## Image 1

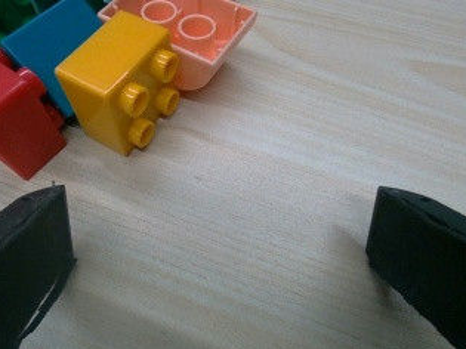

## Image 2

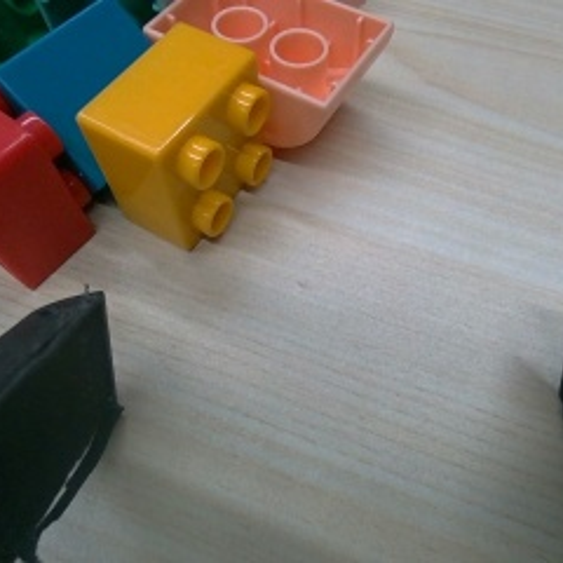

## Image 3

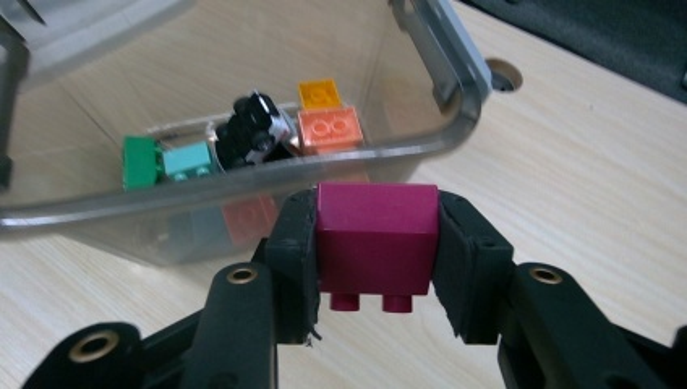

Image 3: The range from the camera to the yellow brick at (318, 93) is 30 cm.
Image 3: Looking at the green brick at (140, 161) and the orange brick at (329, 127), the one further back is the orange brick.
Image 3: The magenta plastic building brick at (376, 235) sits 9 cm from the camera.
